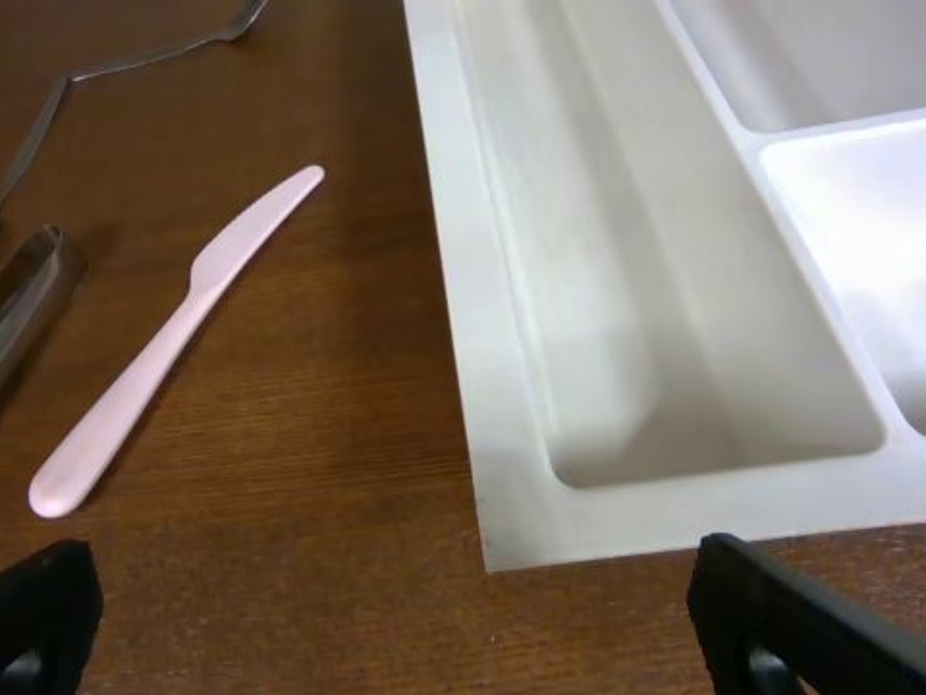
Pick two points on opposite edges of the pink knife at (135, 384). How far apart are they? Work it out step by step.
Physical size ≈ 16.4 cm
Edge pixels: (39, 514), (288, 179)
Apparent size = √((288 - 39)² + (514 - 179)²) = 417 px
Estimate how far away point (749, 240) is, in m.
0.186
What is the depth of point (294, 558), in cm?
19.4
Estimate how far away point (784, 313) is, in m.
0.174
